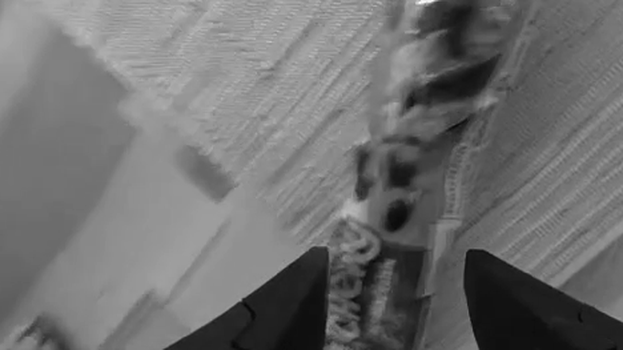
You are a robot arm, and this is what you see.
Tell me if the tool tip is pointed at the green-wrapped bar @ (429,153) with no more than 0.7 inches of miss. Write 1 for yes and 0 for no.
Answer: 0
